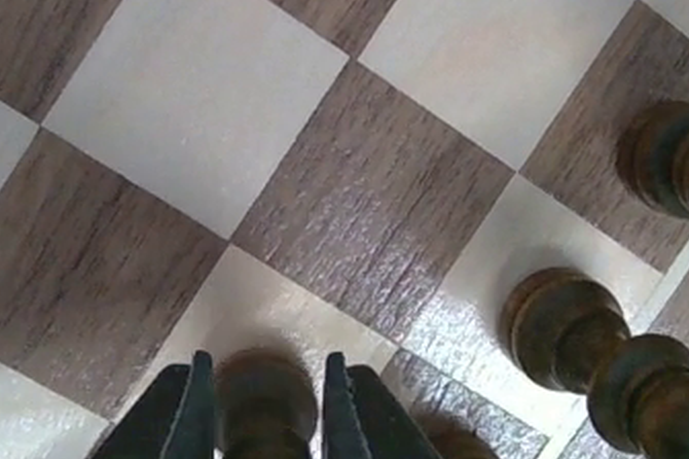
How far must the jaws travel forward to reach the level of the dark pawn located at x=266, y=390?
1.1 centimetres
left shift needed to align gripper with the small dark-brown wooden chessman located at x=655, y=408? Write 1 for yes and 0 for no.
0
